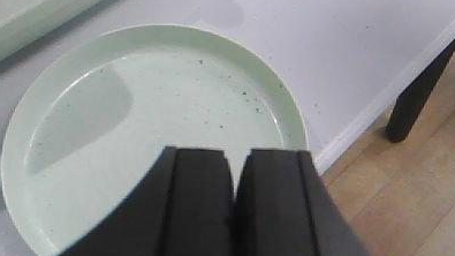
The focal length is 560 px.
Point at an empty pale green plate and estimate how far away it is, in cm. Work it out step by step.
Pixel: (146, 121)
Endpoints: (0, 177), (271, 69)
Span in pixels = √((271 - 0)² + (177 - 69)²) = 292 px
True span ≈ 18.0 cm
Distance = focal length · true span / span in pixels = 560 · 18.0 / 292 = 34.5 cm
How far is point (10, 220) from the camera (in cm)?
33.0
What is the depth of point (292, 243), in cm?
8.3
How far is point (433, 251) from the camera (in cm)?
113.0
